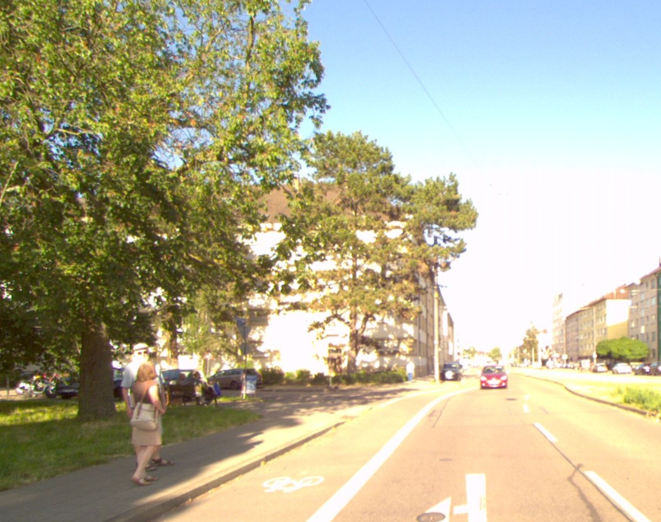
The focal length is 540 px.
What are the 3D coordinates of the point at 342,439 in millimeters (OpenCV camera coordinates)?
(260, 4027, 12140)

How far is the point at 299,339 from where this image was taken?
54618 mm

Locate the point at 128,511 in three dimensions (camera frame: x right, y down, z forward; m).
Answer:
(-2.20, 2.82, 6.39)

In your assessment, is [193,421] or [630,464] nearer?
[630,464]

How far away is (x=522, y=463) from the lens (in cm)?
780

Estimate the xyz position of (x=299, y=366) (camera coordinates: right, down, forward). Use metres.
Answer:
(-2.67, 10.35, 54.14)

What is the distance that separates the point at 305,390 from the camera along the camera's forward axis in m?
34.3

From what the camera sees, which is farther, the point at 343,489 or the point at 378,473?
the point at 378,473

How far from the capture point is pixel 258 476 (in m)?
8.53

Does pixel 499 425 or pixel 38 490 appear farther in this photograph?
pixel 499 425

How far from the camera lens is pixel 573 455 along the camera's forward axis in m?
8.07

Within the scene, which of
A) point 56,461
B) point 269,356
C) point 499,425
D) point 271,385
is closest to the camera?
point 56,461

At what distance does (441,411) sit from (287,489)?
10.8m

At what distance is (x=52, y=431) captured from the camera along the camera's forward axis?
12995mm

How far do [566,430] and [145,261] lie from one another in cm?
949

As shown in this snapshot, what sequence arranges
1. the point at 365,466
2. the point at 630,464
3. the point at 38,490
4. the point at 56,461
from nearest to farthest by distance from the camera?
the point at 630,464 < the point at 38,490 < the point at 365,466 < the point at 56,461

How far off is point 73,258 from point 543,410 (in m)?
12.7

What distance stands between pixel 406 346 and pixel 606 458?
44.2m

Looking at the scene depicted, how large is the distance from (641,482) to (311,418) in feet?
38.1

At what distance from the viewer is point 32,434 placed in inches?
525

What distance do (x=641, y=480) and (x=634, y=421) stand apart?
6.75m

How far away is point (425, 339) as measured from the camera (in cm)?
6301

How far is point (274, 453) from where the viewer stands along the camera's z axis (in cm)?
1001
